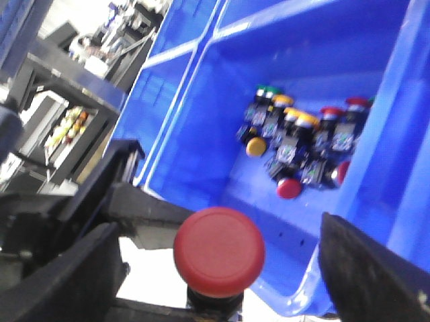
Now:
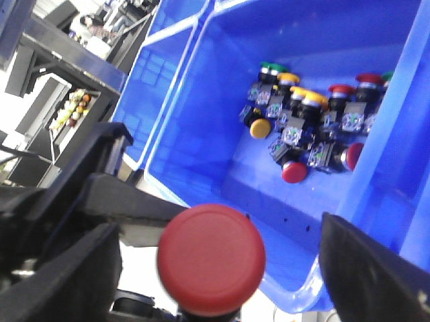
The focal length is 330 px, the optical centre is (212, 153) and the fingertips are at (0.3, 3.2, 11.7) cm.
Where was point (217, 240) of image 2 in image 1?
[224, 236]
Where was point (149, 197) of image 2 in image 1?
[163, 203]
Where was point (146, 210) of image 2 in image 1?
[161, 214]
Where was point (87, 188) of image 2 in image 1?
[110, 194]
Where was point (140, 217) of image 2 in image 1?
[156, 220]
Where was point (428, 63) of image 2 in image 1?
[406, 89]
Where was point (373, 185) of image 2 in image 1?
[359, 198]
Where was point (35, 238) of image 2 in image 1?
[67, 236]
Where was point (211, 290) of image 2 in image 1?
[220, 276]
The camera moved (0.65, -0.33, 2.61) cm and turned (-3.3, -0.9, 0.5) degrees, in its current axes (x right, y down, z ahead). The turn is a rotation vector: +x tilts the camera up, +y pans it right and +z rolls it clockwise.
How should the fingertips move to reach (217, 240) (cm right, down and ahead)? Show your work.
Same point in image 1: (224, 236)
Lens distortion: small
With the camera's turn undone = (224, 236) rotated by (3.3, 0.9, -0.5) degrees = (230, 216)
Disparity in y = 216 - 240 = -24 px
Pixels from centre = 216 - 153 = 63 px
Depth = (focal length * move down - pixels from centre * move ahead) / disparity = (330 * (-0.33) - 63 * 2.61) / (-24) = (-108.9 - 164.43) / (-24) = -273.33 / (-24) = 11.4 cm
Right of the camera = (x - centre x) * depth / focal length = (217 - 212) * 11.4 / 330 = 0.2 cm
Down from the camera = (y - centre y) * depth / focal length = (240 - 153) * 11.4 / 330 = 3.0 cm
Offset = (right, down, depth) - fingertips = (0.2, 3.0, 11.4) - (0.3, 3.2, 11.7) = (-0.1, -0.2, -0.3) cm
If I closed now, would that point be between the fingertips? yes
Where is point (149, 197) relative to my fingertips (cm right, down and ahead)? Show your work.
Same point in image 1: (163, 203)
Lens distortion: small
With the camera's turn undone = (163, 203) rotated by (3.3, 0.9, -0.5) degrees = (169, 184)
Disparity in x = 169 - 149 = 20 px
Pixels from centre = 169 - 212 = -43 px
Depth = (focal length * move right - pixels from centre * move ahead) / disparity = (330 * 0.65 - (-43) * 2.61) / 20 = (214.5 - (-112.23)) / 20 = 326.73 / 20 = 16.3 cm
Right of the camera = (x - centre x) * depth / focal length = (149 - 212) * 16.3 / 330 = -3.1 cm
Down from the camera = (y - centre y) * depth / focal length = (197 - 153) * 16.3 / 330 = 2.2 cm
Offset = (right, down, depth) - fingertips = (-3.1, 2.2, 16.3) - (0.3, 3.2, 11.7) = (-3.4, -1.0, 4.6) cm
If I closed now, would that point be between the fingertips? no
